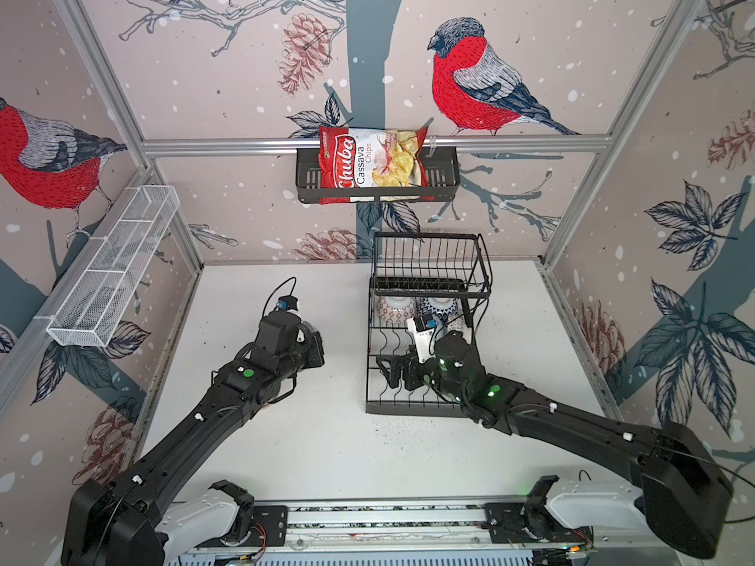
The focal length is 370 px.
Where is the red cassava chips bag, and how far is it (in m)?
(349, 158), 0.883 m
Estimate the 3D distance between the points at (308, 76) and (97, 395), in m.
0.859
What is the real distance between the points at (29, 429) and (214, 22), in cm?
85.9
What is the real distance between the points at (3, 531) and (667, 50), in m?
1.524
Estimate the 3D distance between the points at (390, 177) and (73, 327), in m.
0.733
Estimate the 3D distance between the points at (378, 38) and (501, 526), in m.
1.054
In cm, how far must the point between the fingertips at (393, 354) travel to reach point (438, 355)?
20.6
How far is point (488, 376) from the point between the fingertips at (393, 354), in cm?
22.4
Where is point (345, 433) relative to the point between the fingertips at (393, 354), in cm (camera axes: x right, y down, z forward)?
-10.8, 19.5, 5.3
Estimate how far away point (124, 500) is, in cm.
40.4
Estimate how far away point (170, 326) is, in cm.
112.3
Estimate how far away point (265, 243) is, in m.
1.225
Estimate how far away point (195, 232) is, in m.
1.181
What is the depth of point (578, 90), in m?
0.871
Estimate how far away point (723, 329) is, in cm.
67.2
